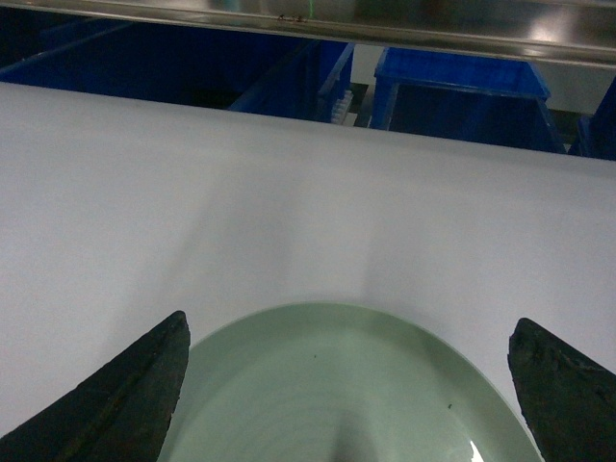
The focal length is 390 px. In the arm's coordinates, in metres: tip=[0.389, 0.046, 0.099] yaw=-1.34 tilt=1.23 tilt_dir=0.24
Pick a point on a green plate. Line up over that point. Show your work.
Green plate: at (309, 382)
Where the gripper would land: (335, 425)
Offset right in the picture ≈ -0.012 m
Offset up in the picture ≈ 0.018 m
Picture right, in the arm's axes = (cos(yaw), sin(yaw)) = (cos(-1.34), sin(-1.34)) = (0.229, -0.973)
Picture up, in the arm's axes = (-sin(yaw), cos(yaw)) = (0.973, 0.229)
Move = offset right × picture right + offset up × picture up = -0.012 × (0.229, -0.973) + 0.018 × (0.973, 0.229) = (0.015, 0.016) m
Target = tip + move = (0.389, 0.046) + (0.015, 0.016) = (0.404, 0.062) m
Distance to move = √(0.015² + 0.016²) = 0.022 m
Lined up before moving (within 0.02 m)? 0.022 ≥ 0.02, so no
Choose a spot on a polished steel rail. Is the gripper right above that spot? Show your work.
Polished steel rail: at (479, 19)
Where the gripper would land: (335, 425)
Offset right in the picture ≈ 0.089 m
Offset up in the picture ≈ 0.204 m
Picture right, in the arm's axes = (cos(yaw), sin(yaw)) = (cos(-1.34), sin(-1.34)) = (0.229, -0.973)
Picture up, in the arm's axes = (-sin(yaw), cos(yaw)) = (0.973, 0.229)
Move = offset right × picture right + offset up × picture up = 0.089 × (0.229, -0.973) + 0.204 × (0.973, 0.229) = (0.219, -0.040) m
Target = tip + move = (0.389, 0.046) + (0.219, -0.040) = (0.608, 0.006) m
Distance to move = √(0.219² + (-0.040)²) = 0.223 m
Lined up (within 0.02 m)? 0.223 ≥ 0.02, so no
